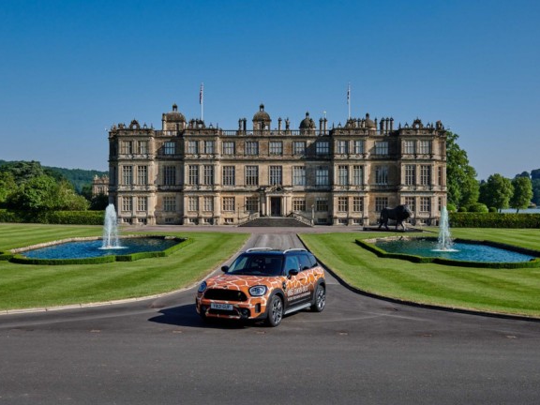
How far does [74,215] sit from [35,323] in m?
63.5

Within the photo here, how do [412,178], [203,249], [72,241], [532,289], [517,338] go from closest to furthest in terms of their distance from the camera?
[517,338], [532,289], [203,249], [72,241], [412,178]

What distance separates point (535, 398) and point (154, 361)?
321 inches

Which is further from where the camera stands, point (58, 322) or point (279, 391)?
point (58, 322)

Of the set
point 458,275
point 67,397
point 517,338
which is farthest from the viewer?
point 458,275

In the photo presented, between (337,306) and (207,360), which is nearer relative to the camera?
(207,360)

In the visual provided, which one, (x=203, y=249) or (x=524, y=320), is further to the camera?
(x=203, y=249)

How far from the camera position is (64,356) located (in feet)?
41.6

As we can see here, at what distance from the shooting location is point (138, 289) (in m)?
22.6

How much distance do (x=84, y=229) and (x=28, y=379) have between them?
57582 millimetres

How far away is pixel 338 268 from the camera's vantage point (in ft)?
98.4

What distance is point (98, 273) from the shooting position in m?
28.1

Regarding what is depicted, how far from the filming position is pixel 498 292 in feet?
76.7

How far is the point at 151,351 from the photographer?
13242 mm

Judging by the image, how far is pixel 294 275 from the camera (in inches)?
681

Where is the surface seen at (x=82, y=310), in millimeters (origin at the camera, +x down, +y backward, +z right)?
(3820, -18193, -6627)

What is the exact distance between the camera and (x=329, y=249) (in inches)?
1645

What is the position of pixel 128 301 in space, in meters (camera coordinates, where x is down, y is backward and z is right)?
(3.81, -19.94, -5.44)

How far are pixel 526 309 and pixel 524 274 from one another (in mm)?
11360

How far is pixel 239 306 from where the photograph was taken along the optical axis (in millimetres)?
15313

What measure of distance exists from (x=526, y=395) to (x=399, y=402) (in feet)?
8.69

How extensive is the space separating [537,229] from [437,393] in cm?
6686

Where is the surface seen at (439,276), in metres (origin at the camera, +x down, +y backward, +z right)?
(3.94, -28.27, 9.03)
